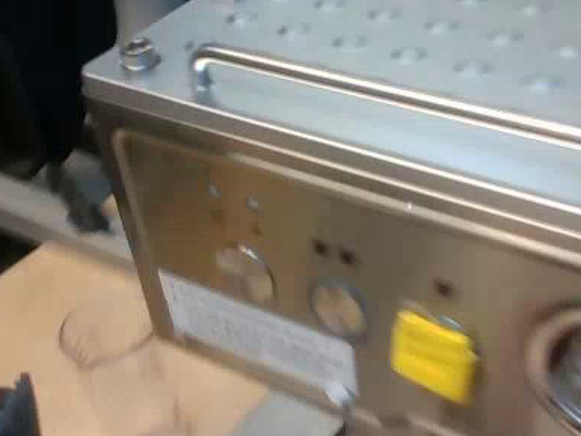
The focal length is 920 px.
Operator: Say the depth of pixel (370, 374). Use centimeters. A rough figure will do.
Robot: 25 cm
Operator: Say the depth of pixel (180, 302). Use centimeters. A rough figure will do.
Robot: 29 cm
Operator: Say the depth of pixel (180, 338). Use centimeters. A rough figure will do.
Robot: 30 cm
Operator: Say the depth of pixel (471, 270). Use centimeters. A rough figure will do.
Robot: 21 cm
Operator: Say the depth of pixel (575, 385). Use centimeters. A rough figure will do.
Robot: 21 cm
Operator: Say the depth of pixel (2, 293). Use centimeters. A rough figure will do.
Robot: 69 cm
